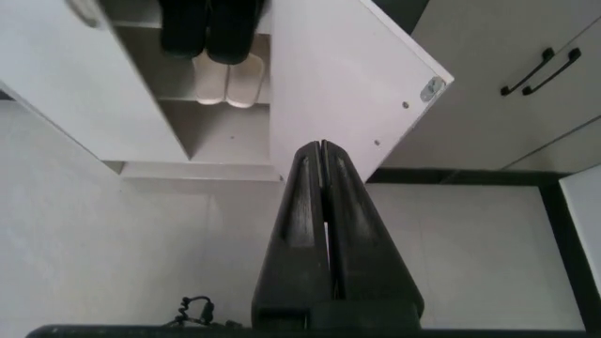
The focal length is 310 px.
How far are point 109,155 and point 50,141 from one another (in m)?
0.295

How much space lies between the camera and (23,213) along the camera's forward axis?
967 millimetres

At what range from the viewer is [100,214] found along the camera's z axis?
98.0 cm

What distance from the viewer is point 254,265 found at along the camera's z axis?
962mm

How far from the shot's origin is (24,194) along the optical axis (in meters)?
0.989

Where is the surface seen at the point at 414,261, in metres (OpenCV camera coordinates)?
(0.390, 0.313, 1.007)

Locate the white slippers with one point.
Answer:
(230, 80)

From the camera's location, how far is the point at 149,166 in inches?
40.84

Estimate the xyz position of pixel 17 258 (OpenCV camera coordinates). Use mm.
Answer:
(-831, 276, 917)

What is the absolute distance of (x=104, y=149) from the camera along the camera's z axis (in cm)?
91.9

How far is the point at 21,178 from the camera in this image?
39.68 inches

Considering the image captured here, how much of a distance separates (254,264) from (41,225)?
67.2 cm

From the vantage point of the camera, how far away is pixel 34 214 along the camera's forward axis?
0.968 m
